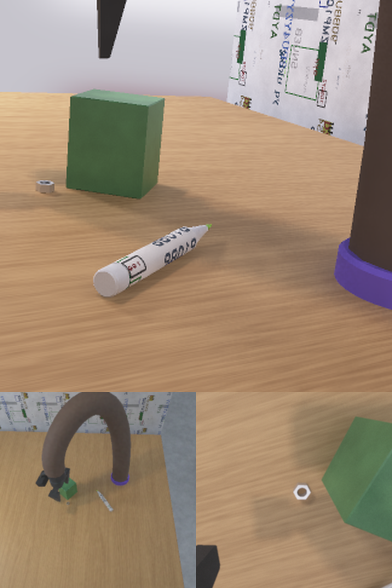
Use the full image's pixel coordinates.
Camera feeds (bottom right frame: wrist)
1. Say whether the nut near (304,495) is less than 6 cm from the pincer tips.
nope
